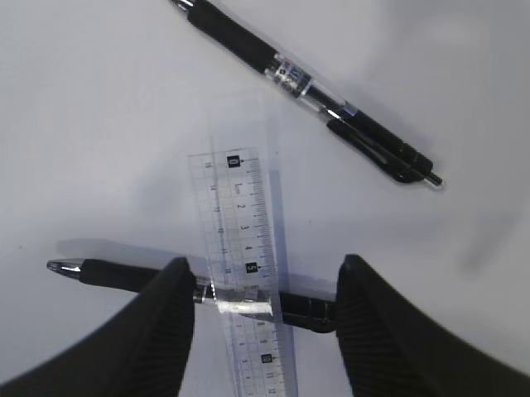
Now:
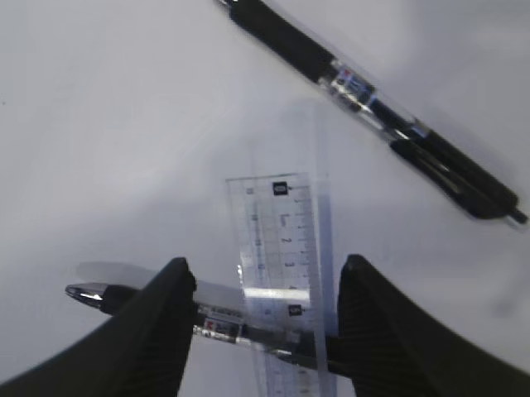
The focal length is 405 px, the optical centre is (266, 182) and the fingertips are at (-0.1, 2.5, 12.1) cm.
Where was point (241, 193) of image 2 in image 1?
[200, 167]
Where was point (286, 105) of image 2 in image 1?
[238, 94]
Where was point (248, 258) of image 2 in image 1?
[208, 224]
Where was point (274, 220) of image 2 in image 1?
[230, 189]
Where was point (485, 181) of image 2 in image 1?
[404, 150]
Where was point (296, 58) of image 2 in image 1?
[244, 52]
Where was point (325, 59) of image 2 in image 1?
[270, 53]
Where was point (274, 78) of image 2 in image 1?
[227, 71]
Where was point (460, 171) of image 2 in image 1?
[383, 144]
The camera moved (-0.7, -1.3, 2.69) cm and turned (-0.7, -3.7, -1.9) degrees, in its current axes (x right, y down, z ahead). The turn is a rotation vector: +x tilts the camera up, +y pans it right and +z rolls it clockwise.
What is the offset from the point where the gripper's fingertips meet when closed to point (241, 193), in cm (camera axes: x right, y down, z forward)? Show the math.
Same point in image 1: (200, 167)
Lens distortion: small
Without the rotation = (200, 167) rotated by (0.7, 3.7, 1.9) degrees = (227, 160)
Disparity in y = 160 - 193 = -33 px
Pixels from centre = 160 - 182 = -22 px
Depth = (focal length * move down - pixels from centre * move ahead) / disparity = (405 * (-1.3) - (-22) * 2.69) / (-33) = (-526.5 - (-59.18)) / (-33) = -467.32 / (-33) = 14.2 cm
Right of the camera = (x - centre x) * depth / focal length = (241 - 266) * 14.2 / 405 = -0.9 cm
Down from the camera = (y - centre y) * depth / focal length = (193 - 182) * 14.2 / 405 = 0.4 cm
From the fingertips = (right, down, depth) - fingertips = (-0.9, 0.4, 14.2) - (-0.1, 2.5, 12.1) = (-0.8, -2.1, 2.1) cm
Would closing now pinch that exact spot? no
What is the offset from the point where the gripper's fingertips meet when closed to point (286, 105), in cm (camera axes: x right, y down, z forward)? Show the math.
Same point in image 1: (238, 94)
Lens distortion: small
Without the rotation = (238, 94) rotated by (0.7, 3.7, 1.9) degrees = (267, 89)
Disparity in x = 267 - 286 = -19 px
Pixels from centre = 267 - 266 = 1 px
Depth = (focal length * move right - pixels from centre * move ahead) / disparity = (405 * (-0.7) - 1 * 2.69) / (-19) = (-283.5 - 2.69) / (-19) = -286.19 / (-19) = 15.1 cm
Right of the camera = (x - centre x) * depth / focal length = (286 - 266) * 15.1 / 405 = 0.7 cm
Down from the camera = (y - centre y) * depth / focal length = (105 - 182) * 15.1 / 405 = -2.9 cm
From the fingertips = (right, down, depth) - fingertips = (0.7, -2.9, 15.1) - (-0.1, 2.5, 12.1) = (0.8, -5.4, 3.0) cm
Would closing now pinch that exact spot? no
